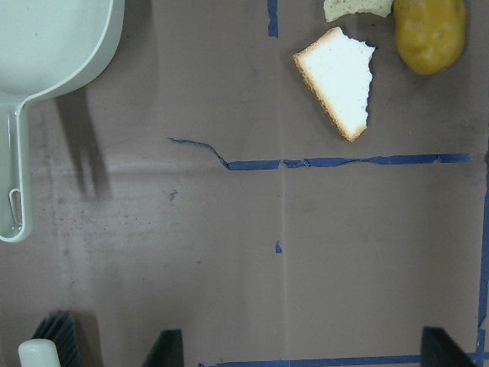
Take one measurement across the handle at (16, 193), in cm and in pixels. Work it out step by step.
True size ≈ 12.5 cm
Edge pixels: (16, 105), (16, 241)
Size in pixels = 241 − 105 = 136 px
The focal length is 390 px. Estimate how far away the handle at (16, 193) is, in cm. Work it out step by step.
Depth = focal length × true size ÷ size in pixels = 390 × 12.5 ÷ 136 = 35.8 cm
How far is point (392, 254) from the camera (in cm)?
45.3
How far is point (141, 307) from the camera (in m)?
0.459
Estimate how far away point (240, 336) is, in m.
0.466
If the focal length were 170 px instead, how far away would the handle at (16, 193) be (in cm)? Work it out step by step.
Depth = focal length × true size ÷ size in pixels = 170 × 12.5 ÷ 136 = 15.6 cm
